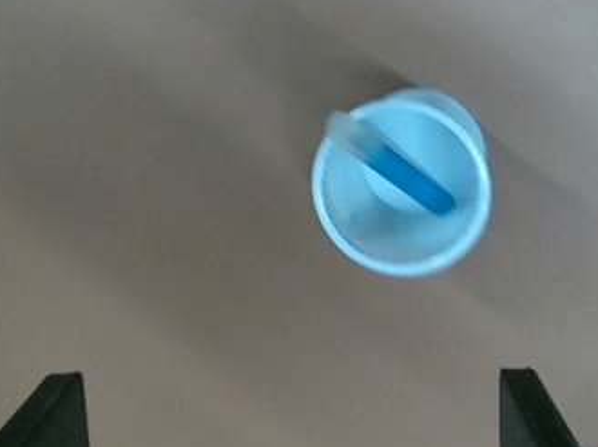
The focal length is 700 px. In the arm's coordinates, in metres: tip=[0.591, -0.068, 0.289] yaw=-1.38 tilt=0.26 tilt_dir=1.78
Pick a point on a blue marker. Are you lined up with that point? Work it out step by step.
Blue marker: at (405, 176)
Spot straight below the gripper: (425, 184)
Offset right in the image ≈ -0.009 m
Offset up in the image ≈ 0.006 m
Image right, in the arm's axes = (cos(yaw), sin(yaw)) = (cos(-1.38), sin(-1.38)) = (0.190, -0.982)
Image up, in the arm's axes = (-sin(yaw), cos(yaw)) = (0.982, 0.190)
Move = offset right · image right + offset up · image up = -0.009 · (0.190, -0.982) + 0.006 · (0.982, 0.190) = (0.004, 0.010) m
New position = tip + move = (0.591, -0.068) + (0.004, 0.010) = (0.595, -0.058) m
Length of the move = √(0.004² + 0.010²) = 0.011 m
Lined up (within 0.02 m)? 0.011 < 0.02, so yes
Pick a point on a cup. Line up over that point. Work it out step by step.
Cup: at (354, 232)
Spot straight below the gripper: (425, 184)
Offset right in the image ≈ -0.034 m
Offset up in the image ≈ -0.022 m
Image right, in the arm's axes = (cos(yaw), sin(yaw)) = (cos(-1.38), sin(-1.38)) = (0.190, -0.982)
Image up, in the arm's axes = (-sin(yaw), cos(yaw)) = (0.982, 0.190)
Move = offset right · image right + offset up · image up = -0.034 · (0.190, -0.982) + (-0.022) · (0.982, 0.190) = (-0.028, 0.029) m
New position = tip + move = (0.591, -0.068) + (-0.028, 0.029) = (0.563, -0.039) m
Length of the move = √((-0.028)² + 0.029²) = 0.040 m
Lined up already (within 0.02 m)? 0.040 ≥ 0.02, so no
